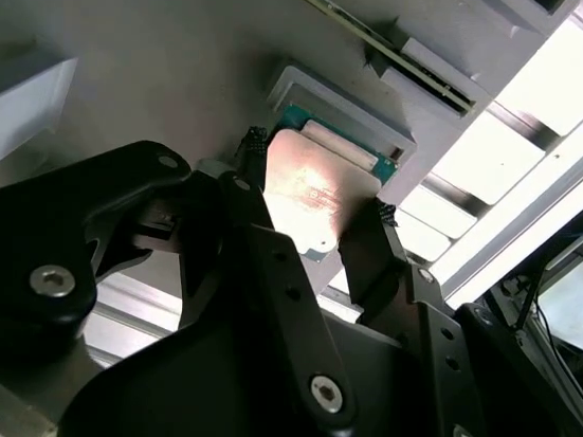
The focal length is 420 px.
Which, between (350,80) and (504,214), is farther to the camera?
(504,214)

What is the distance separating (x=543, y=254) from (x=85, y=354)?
1.175 m

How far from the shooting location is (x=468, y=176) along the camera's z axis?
185 mm

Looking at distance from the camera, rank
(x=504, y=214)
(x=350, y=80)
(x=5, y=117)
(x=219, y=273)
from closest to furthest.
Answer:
(x=219, y=273), (x=5, y=117), (x=350, y=80), (x=504, y=214)

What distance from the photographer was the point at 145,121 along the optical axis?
0.166 m

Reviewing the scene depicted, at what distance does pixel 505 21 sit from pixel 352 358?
0.421ft

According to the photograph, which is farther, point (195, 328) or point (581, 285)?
point (581, 285)

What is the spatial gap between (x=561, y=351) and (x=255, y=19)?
1.678 m

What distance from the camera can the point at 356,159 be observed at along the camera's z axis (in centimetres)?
14.2

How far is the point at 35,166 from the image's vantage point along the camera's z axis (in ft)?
0.585

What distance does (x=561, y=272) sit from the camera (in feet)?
3.695

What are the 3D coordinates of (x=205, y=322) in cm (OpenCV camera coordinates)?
(-1.5, 1.9, 7.6)

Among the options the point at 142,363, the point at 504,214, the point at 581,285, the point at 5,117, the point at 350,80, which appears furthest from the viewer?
the point at 581,285

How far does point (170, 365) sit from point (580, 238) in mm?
1121

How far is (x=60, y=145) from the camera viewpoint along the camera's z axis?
172 millimetres

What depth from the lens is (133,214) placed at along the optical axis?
99 mm

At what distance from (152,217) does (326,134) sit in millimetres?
64

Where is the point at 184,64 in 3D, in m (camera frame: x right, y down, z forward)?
(-0.039, -0.057, 0.154)

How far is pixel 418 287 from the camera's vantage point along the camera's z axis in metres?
0.112

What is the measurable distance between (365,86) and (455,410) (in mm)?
118

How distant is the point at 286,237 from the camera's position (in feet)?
0.311

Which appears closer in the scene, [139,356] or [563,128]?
[139,356]

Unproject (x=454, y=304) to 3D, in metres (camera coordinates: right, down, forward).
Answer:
(0.088, 0.046, 0.228)
